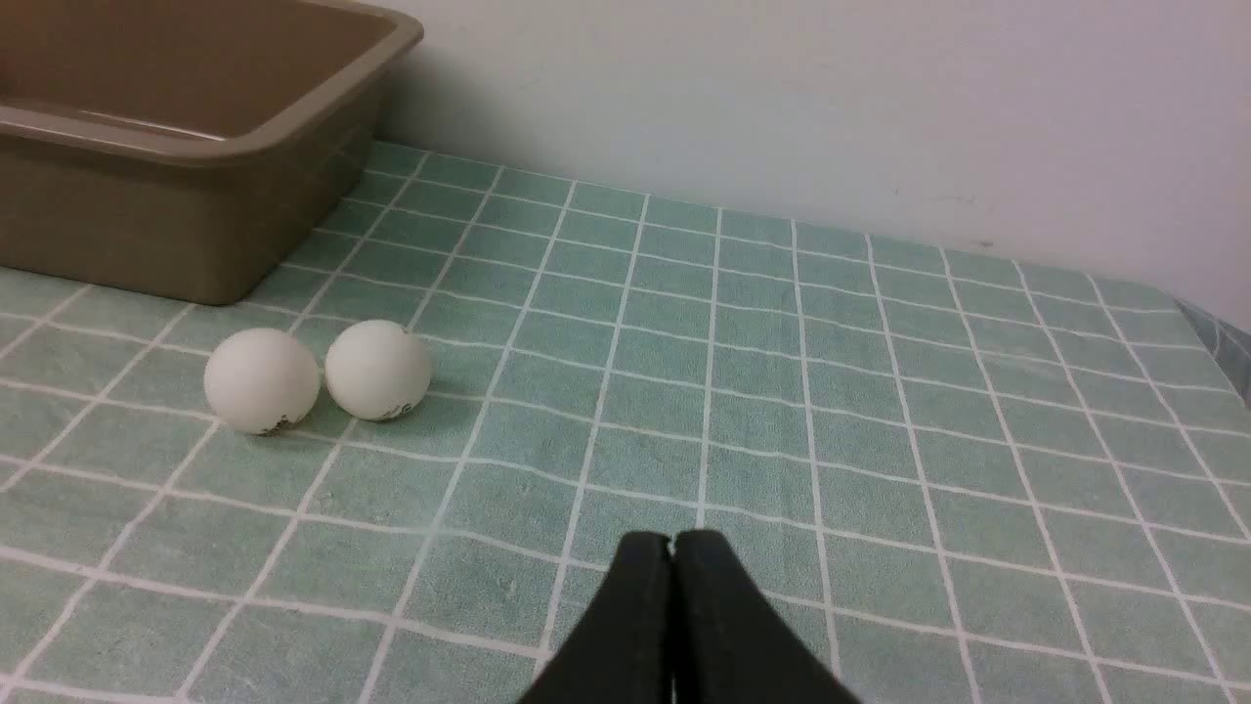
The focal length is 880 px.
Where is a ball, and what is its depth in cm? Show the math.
Location: (379, 370)
Edges: (324, 370), (431, 370)
Apparent span = 431 - 324 = 107 px
Physical span: about 4.0 cm
Depth = focal length * physical span / apparent span = 880 * 4.0 / 107 = 32.9 cm
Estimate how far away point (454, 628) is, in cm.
28.5
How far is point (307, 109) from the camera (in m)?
0.380
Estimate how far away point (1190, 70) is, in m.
0.506
